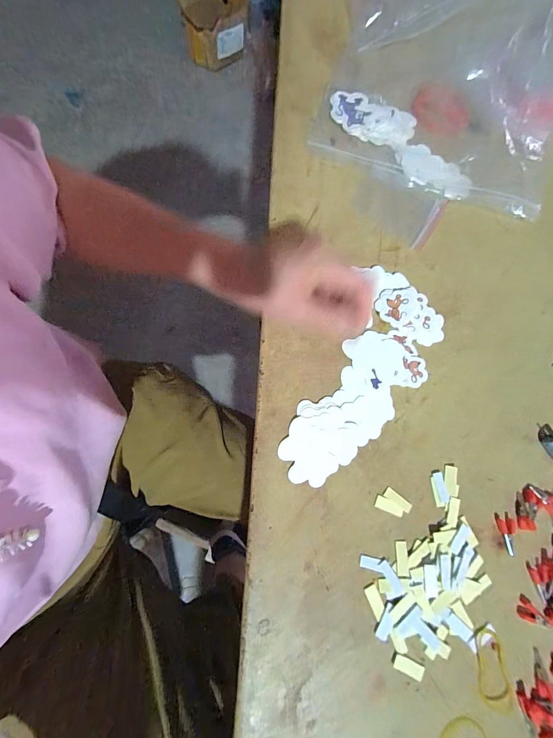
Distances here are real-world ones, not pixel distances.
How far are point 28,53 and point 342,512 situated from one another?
2017mm

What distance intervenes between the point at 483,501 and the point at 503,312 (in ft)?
0.707

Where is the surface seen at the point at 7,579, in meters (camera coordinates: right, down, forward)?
(-0.207, 0.162, 0.239)

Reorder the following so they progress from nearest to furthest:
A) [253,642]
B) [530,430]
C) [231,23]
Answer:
[253,642], [530,430], [231,23]

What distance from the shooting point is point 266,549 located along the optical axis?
11.08 inches

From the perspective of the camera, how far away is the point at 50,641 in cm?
36.6

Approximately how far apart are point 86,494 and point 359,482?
0.912ft

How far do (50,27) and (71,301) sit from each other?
1.221m

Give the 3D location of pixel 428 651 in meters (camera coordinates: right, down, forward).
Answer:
(0.132, 0.245, 0.269)

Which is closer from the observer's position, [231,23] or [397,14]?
[397,14]

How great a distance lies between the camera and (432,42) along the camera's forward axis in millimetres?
430

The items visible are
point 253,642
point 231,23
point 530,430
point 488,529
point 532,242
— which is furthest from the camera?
point 231,23

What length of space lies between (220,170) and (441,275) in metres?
1.210

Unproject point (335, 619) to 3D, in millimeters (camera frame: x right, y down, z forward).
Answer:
(52, 219, 271)

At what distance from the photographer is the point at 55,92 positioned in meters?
1.263

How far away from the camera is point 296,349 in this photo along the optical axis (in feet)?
1.077

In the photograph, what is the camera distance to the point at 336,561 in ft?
0.932

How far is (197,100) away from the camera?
1.320 meters

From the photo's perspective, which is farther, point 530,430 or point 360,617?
point 530,430

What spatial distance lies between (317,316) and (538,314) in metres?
0.309

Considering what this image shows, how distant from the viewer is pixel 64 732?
313 millimetres

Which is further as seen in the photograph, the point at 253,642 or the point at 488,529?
the point at 488,529

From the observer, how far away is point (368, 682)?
264mm
